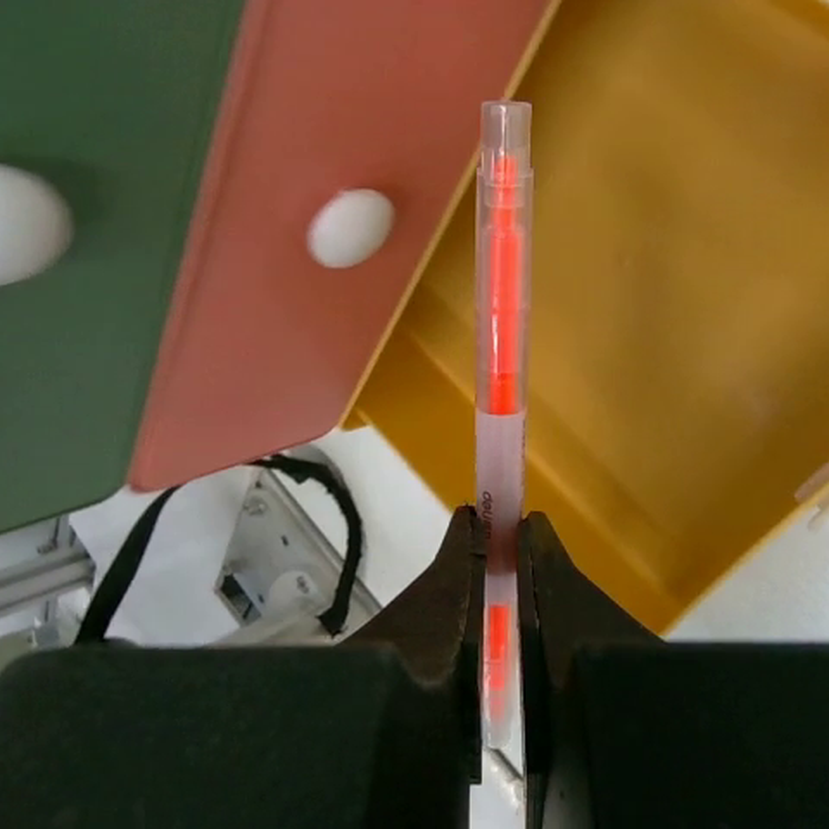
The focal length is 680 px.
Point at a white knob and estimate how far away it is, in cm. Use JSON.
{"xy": [11, 220], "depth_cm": 10.4}
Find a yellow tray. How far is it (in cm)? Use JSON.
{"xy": [793, 228], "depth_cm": 20.6}
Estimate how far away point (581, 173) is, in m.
0.243
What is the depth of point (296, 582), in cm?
39.5
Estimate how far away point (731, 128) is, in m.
0.210
